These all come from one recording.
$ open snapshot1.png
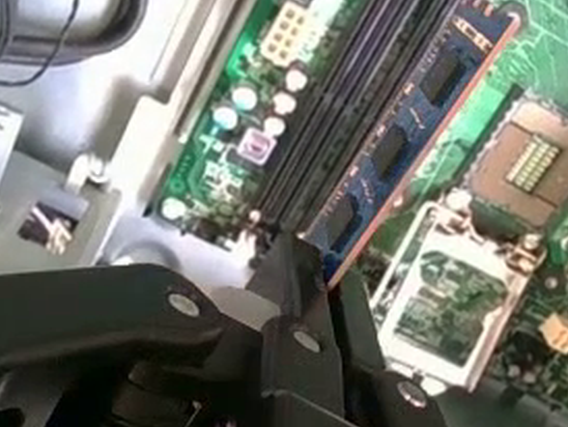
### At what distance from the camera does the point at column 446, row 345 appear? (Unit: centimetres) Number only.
34.0

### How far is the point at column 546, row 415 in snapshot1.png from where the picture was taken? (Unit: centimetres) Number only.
36.6

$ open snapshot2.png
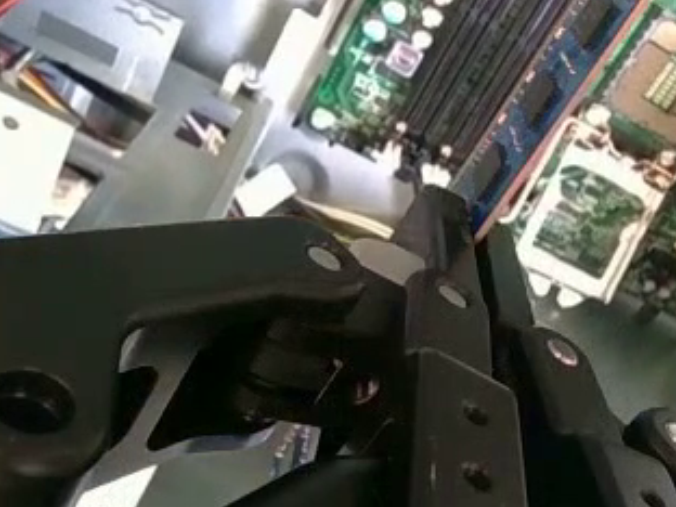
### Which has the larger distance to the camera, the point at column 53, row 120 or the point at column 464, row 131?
point at column 464, row 131

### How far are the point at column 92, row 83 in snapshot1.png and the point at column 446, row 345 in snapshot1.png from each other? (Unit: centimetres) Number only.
17.6

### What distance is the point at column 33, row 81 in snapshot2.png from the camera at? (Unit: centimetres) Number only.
32.7

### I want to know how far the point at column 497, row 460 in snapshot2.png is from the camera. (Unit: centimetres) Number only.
8.3

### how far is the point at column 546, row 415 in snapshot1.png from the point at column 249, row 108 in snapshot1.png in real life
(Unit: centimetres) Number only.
19.7

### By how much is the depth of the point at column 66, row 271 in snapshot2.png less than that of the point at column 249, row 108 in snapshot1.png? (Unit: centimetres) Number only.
20.9

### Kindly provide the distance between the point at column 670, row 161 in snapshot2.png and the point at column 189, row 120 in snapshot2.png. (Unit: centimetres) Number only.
18.9

